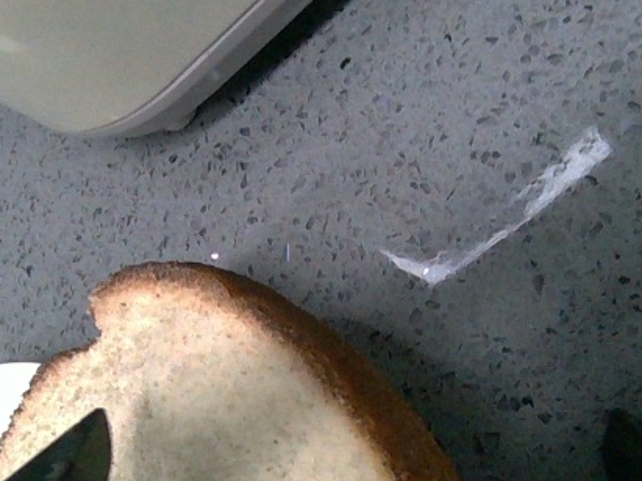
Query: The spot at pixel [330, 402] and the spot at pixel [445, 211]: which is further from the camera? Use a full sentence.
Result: Comparing the spot at pixel [445, 211] and the spot at pixel [330, 402], the more distant object is the spot at pixel [445, 211].
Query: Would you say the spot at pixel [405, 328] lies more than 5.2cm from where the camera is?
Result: Yes.
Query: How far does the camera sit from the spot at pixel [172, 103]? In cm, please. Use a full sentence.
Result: The distance between the lens and the spot at pixel [172, 103] is 14.9cm.
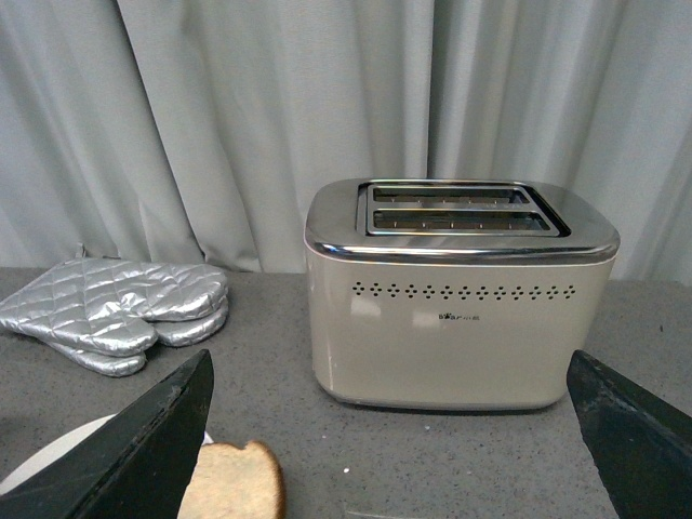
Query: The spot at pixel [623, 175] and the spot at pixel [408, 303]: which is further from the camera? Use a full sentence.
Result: Comparing the spot at pixel [408, 303] and the spot at pixel [623, 175], the more distant object is the spot at pixel [623, 175].
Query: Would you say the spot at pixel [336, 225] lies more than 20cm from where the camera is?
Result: Yes.
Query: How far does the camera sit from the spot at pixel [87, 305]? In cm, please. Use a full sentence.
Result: The distance between the lens and the spot at pixel [87, 305] is 50.1cm.
